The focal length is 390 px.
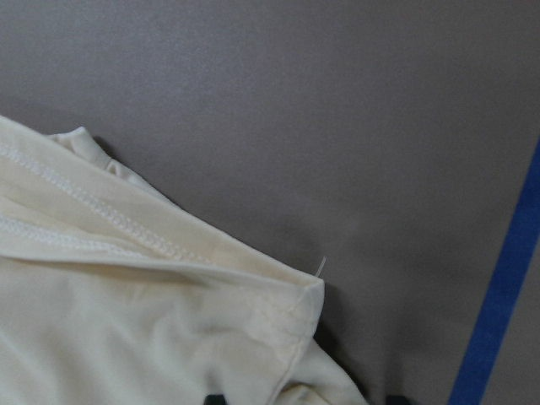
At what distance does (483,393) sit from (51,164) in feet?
0.676

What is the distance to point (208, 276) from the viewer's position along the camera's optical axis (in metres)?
0.160

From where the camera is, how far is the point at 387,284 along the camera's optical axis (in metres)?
0.153

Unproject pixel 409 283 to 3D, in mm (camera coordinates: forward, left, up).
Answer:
(151, -54, -32)

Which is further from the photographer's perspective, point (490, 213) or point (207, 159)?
point (207, 159)

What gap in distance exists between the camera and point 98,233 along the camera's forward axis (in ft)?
0.575

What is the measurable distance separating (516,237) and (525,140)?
3.6cm

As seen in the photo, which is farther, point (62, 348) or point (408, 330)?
point (62, 348)

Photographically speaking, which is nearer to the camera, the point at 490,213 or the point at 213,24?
the point at 490,213

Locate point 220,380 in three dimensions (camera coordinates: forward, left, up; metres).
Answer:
(0.157, 0.020, -0.073)

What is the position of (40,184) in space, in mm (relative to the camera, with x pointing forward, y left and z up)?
(183, 108, 8)

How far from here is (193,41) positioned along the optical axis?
0.572 feet

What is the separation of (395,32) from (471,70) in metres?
0.032

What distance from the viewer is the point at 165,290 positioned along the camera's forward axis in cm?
16.5

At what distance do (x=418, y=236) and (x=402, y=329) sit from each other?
0.037m

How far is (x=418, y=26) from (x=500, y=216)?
79 mm

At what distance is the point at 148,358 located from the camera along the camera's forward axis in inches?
6.49

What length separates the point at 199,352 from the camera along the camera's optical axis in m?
0.159

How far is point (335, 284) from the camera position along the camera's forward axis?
0.158m

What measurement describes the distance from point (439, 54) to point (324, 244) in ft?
0.282

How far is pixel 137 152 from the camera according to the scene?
0.180 meters
